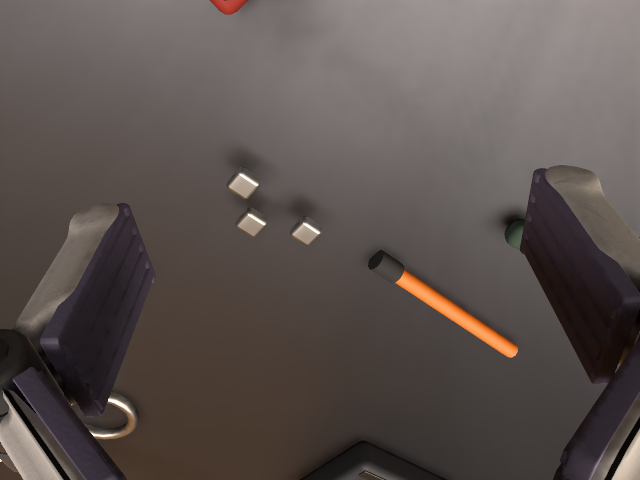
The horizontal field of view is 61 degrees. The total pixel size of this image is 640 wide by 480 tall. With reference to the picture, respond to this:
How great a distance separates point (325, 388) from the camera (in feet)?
1.542

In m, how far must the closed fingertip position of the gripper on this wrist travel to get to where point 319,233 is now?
0.197

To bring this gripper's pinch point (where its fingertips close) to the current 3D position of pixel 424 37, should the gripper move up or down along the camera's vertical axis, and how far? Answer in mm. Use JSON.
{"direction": "up", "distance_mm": 103}

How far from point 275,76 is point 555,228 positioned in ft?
0.709

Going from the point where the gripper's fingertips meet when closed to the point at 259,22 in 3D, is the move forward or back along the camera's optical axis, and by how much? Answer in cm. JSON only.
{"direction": "forward", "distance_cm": 14.4}

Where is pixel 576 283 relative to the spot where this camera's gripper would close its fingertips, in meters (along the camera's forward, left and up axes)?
(-0.028, -0.048, -0.013)

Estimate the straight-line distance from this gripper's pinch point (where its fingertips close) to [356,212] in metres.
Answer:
0.220

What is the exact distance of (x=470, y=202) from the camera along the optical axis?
0.351 meters

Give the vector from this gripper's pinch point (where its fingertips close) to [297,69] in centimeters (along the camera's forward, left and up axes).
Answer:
(15.9, 1.5, 8.9)

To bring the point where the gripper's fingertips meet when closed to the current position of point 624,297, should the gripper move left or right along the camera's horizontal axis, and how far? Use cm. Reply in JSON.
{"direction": "right", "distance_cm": 4.9}

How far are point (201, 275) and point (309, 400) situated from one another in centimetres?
16.8

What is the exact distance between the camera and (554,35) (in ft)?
0.937

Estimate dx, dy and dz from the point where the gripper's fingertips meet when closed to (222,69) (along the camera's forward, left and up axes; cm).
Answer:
(15.9, 5.6, 8.9)

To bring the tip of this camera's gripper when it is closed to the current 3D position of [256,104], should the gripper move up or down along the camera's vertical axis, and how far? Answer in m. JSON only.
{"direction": "up", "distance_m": 0.073}

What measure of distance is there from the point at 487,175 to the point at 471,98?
0.178ft

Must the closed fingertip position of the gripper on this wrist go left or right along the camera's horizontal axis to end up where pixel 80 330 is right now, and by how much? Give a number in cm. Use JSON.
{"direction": "left", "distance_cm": 4.9}

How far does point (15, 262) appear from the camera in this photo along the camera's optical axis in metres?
0.379

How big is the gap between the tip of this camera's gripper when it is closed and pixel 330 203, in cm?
21.5

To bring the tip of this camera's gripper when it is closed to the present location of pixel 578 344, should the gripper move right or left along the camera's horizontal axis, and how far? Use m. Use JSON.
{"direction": "right", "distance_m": 0.050}

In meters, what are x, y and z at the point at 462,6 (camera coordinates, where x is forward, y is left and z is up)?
(0.276, -0.073, 0.120)
